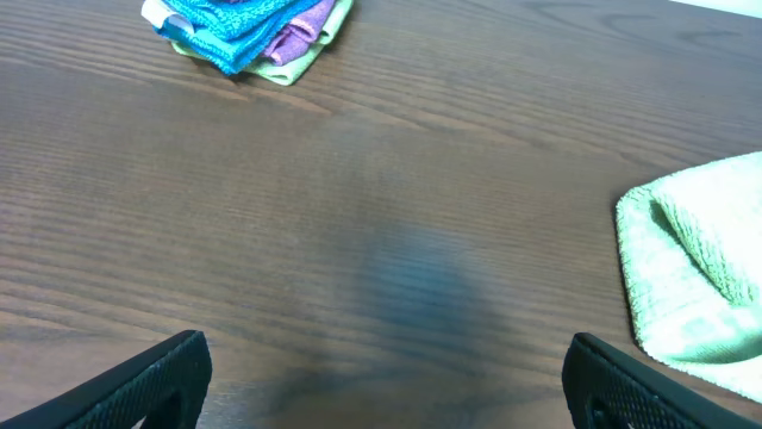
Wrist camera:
Horizontal move in the image needed to bring the purple cloth at [289, 45] to the green cloth at [688, 216]: right.
Since the green cloth at [688, 216] won't move, the blue cloth at [231, 54] must go to the right in the image to meet it.
In image terms, the vertical direction the green cloth at [688, 216] must move to reach the purple cloth at [289, 45] is up.
